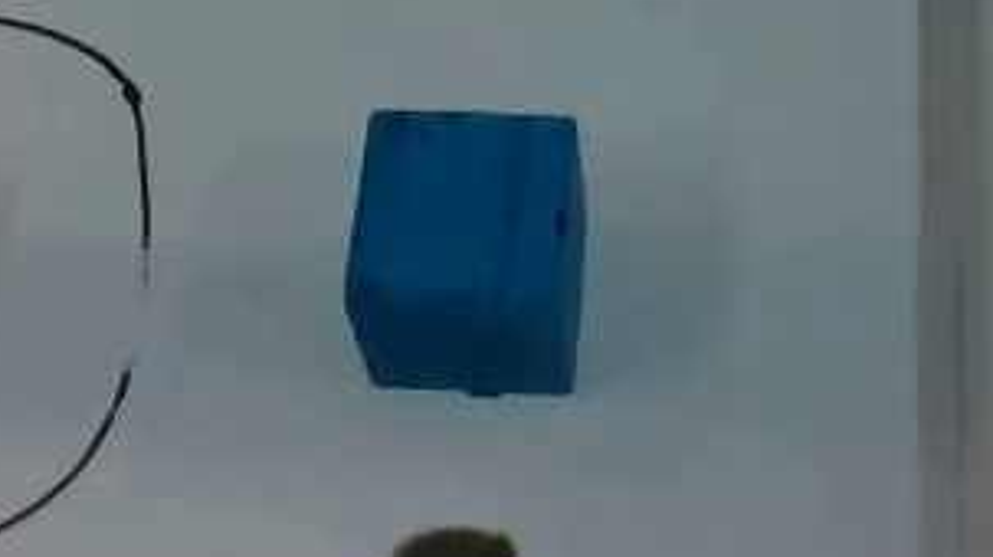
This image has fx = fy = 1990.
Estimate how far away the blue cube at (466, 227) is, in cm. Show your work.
Physical span ≈ 6.7 cm
Endpoints: (461, 391), (470, 113)
Span in pixels = sqrt((470 - 461)^2 + (391 - 113)^2) = 278 px
Depth = focal length * physical span / span in pixels = 1990 * 6.7 / 278 = 48.0 cm
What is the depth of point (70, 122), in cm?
53.0
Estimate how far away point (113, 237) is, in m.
0.509
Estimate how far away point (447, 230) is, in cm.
44.3
